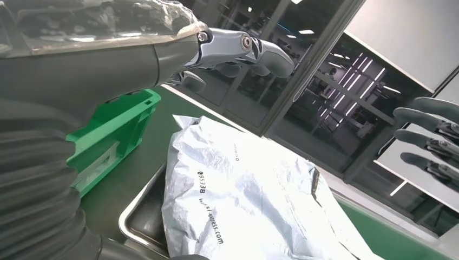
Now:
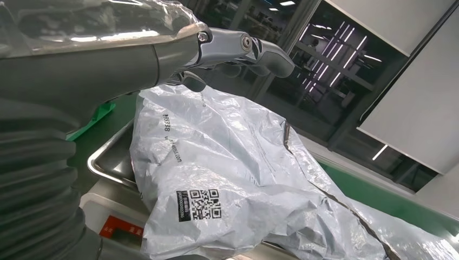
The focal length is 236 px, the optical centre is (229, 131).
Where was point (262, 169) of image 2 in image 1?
[295, 233]
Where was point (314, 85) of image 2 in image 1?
[330, 113]
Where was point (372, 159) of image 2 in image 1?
[390, 195]
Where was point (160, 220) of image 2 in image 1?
out of view
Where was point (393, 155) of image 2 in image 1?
[414, 193]
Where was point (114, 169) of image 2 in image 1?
[143, 227]
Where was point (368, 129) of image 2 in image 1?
[387, 163]
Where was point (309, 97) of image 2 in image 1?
[324, 125]
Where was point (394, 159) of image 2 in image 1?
[415, 197]
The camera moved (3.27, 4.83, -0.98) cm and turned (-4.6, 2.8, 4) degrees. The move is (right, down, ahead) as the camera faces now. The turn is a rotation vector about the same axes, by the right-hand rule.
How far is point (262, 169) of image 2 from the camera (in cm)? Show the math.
In image 1: (295, 233)
Lens distortion: small
Without the rotation = (295, 233) rotated by (4.6, -2.8, -4) degrees = (287, 206)
Parallax in y = 206 - 169 = 37 px
Pixels from centre = 206 - 131 = 75 px
Depth = (focal length * move down - pixels from centre * move ahead) / parallax = (236 * 4.83 - 75 * (-0.98)) / 37 = (1139.88 - (-73.5)) / 37 = 1213.38 / 37 = 32.8 cm
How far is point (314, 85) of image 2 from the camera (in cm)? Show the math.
In image 1: (330, 113)
Lens distortion: small
Without the rotation = (330, 113) rotated by (4.6, -2.8, -4) degrees = (315, 88)
Parallax in y = 88 - 85 = 3 px, too small to triangulate
Depth by eye ~ 267.8 cm
